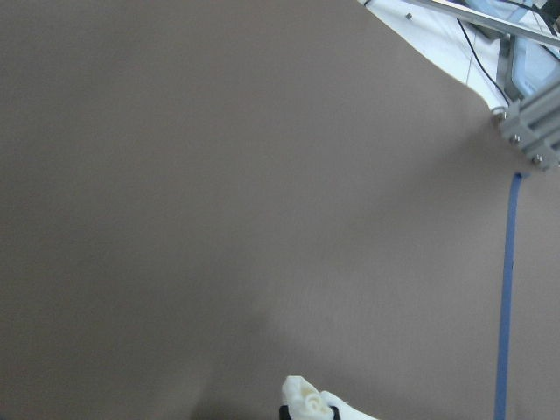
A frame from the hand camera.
Compute the depth difference, point (379,273) minus point (105,199). Measure in cm. Just the number.
6.5
How much distance separates the camera from point (148,306), in cm? Just the number.
18.5
Is point (301,291) further away from the camera than point (41,313)? True or false?
True
What distance separates point (16,35) from the camera, in cm? Just the number.
21.0
What's the camera depth reading for point (115,383), in cm? Just the number.
16.6
Give me the direct distance from point (148,306) to point (41,313). Measure in cm. Just the number.
4.2
